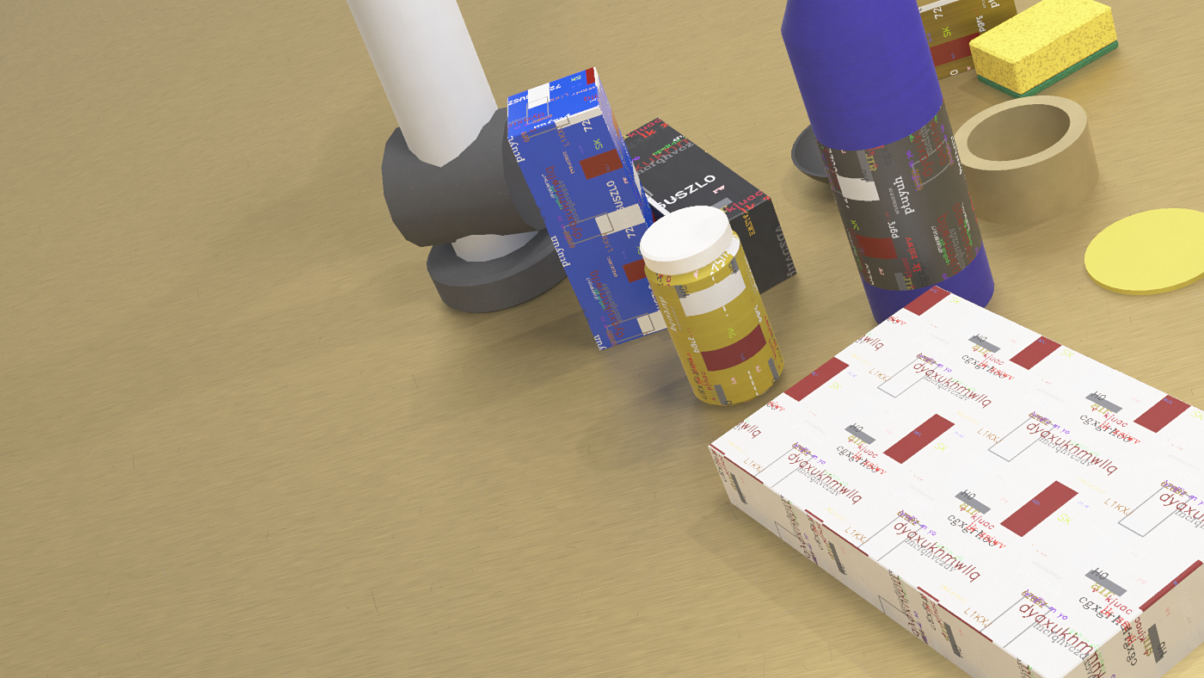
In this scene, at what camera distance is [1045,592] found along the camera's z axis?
92.2 centimetres

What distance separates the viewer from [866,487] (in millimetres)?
1038

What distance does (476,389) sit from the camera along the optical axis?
1.366 meters

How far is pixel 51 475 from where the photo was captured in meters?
1.489

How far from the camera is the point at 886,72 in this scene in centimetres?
111.0

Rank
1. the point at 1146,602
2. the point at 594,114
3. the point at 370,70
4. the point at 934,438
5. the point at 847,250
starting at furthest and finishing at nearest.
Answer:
the point at 370,70
the point at 847,250
the point at 594,114
the point at 934,438
the point at 1146,602

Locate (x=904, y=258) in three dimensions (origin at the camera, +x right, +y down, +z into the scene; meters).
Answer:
(0.204, -0.054, 1.186)

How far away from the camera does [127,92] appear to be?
218.6 cm

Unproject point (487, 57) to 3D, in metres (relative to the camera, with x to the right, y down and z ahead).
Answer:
(-0.123, -0.301, 1.882)

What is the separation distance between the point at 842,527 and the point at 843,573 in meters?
0.040

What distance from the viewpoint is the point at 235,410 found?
1.468 meters

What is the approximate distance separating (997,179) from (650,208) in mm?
262

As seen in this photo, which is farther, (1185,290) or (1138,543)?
(1185,290)

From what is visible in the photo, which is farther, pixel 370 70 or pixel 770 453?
pixel 370 70

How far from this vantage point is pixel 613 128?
4.202 ft

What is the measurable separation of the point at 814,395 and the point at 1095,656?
0.967 ft

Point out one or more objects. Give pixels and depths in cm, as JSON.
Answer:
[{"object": "jar", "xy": [711, 305], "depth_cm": 117.9}, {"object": "box", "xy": [588, 201], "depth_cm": 127.7}]

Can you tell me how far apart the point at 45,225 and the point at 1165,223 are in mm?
1231
